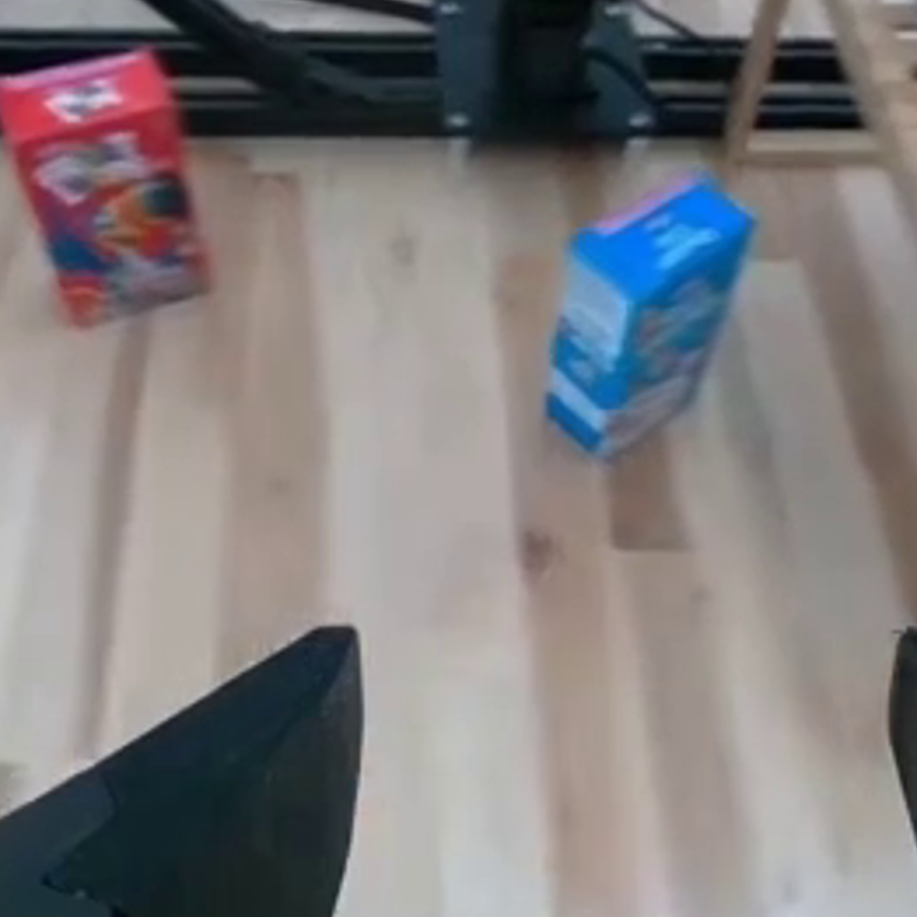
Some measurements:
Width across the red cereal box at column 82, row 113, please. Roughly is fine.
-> 3 inches
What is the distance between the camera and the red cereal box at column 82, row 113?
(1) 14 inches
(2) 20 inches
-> 2
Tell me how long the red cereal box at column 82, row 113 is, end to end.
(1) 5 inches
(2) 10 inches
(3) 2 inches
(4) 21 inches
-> 1
